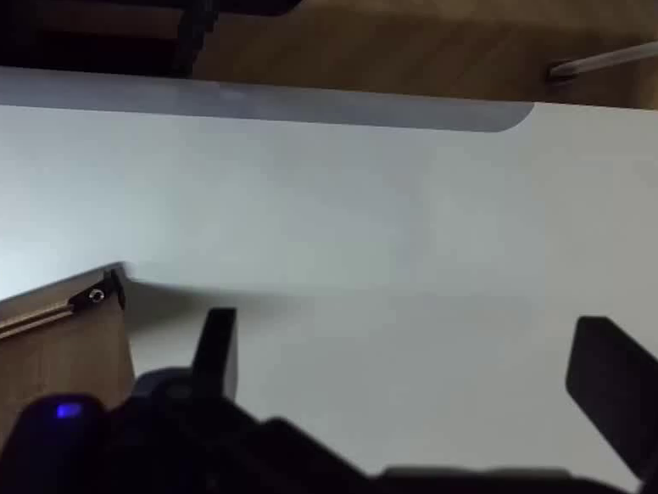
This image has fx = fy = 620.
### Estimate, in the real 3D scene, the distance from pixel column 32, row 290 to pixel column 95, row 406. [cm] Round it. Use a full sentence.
Pixel column 95, row 406 lies at a distance from pixel column 32, row 290 of about 52 cm.

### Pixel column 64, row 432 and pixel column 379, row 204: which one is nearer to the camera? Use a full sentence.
When pixel column 64, row 432 and pixel column 379, row 204 are compared by distance to the camera, the closer is pixel column 64, row 432.

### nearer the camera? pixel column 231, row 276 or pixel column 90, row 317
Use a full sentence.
Comparing pixel column 231, row 276 and pixel column 90, row 317, the smaller distance from the camera belongs to pixel column 90, row 317.

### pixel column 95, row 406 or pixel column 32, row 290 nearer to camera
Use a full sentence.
In the comparison between pixel column 95, row 406 and pixel column 32, row 290, the closer to the camera is pixel column 95, row 406.

